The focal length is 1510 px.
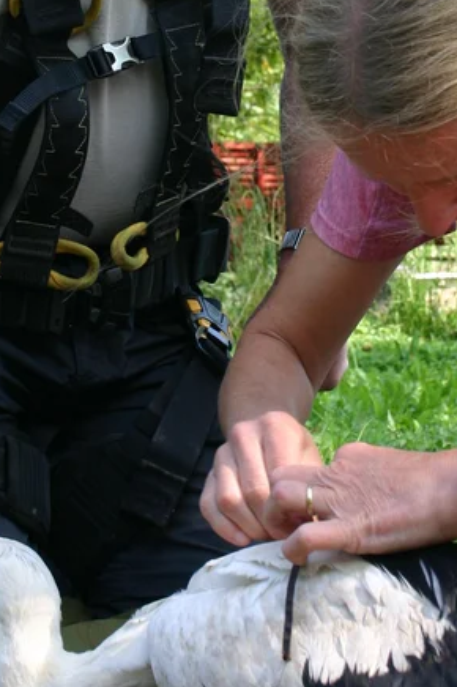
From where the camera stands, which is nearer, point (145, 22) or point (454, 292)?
point (145, 22)

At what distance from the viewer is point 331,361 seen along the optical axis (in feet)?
11.5

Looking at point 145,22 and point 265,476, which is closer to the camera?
point 265,476

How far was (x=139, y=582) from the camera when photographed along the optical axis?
3980mm

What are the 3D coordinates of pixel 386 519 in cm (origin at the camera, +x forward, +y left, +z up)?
(260, -27, -29)

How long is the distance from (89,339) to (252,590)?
138 cm

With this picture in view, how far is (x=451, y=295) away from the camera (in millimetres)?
9813

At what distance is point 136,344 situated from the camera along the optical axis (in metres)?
4.11

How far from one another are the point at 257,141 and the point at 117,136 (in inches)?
339

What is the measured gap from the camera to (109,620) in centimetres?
364

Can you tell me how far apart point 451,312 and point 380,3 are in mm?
7016

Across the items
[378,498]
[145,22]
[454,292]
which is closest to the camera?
[378,498]

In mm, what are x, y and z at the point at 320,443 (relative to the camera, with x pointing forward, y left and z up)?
(5934, -358, -384)

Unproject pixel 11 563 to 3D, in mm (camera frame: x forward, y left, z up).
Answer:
(3175, 446, -449)

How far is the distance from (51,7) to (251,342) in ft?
3.01

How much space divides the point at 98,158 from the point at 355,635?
5.10 feet

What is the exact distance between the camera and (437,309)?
9464 mm

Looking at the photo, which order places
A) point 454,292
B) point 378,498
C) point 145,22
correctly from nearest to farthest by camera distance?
point 378,498 < point 145,22 < point 454,292

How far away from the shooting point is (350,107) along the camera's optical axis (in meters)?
2.60

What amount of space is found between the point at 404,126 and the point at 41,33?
4.15 feet

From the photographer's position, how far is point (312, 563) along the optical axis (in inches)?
108

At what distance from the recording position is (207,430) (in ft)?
13.3

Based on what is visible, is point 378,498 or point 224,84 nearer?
point 378,498
